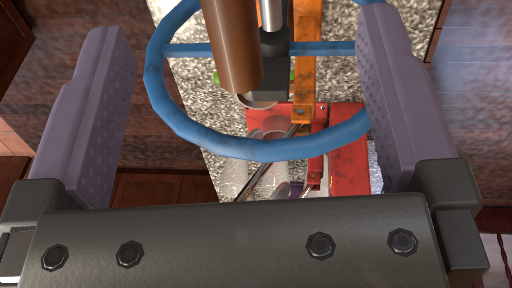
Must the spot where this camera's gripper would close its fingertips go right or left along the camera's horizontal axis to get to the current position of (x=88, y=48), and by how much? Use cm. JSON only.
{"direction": "left", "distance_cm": 4.2}

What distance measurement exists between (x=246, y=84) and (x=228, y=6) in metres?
0.038

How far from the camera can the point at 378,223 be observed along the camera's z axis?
68 millimetres

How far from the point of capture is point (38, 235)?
0.072m

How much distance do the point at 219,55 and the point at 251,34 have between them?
0.050 feet

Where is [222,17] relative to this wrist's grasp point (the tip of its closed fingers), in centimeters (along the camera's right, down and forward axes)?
(-0.7, -1.0, 1.5)

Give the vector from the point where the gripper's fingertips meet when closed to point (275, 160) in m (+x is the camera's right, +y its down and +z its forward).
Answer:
(0.017, 0.044, 0.149)

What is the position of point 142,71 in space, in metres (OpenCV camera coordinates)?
(-0.629, -0.402, 2.295)

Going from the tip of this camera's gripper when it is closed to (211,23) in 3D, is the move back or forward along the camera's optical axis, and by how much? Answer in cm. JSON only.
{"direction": "forward", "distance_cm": 1.9}

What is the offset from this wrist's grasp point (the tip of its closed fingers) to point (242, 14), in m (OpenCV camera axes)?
(0.000, -0.012, 0.016)

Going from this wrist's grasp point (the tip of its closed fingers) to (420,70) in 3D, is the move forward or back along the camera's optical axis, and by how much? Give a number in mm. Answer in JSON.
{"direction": "back", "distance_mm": 26}

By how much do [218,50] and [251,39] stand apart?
13 millimetres

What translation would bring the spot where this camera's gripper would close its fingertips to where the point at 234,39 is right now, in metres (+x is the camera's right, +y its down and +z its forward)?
(-0.003, -0.005, 0.022)

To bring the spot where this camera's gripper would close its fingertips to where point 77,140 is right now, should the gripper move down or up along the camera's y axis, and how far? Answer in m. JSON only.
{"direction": "down", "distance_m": 0.032}

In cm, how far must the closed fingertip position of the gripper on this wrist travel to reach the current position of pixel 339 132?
16.2

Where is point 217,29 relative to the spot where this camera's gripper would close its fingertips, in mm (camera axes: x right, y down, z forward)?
(-9, -7, 19)

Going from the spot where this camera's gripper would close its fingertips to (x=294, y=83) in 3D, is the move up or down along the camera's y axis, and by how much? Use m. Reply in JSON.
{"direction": "up", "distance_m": 0.069}

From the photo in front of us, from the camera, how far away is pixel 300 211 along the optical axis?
0.070 meters

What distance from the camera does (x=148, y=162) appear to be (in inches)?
122.82

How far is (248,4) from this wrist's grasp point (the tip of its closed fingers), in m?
0.021
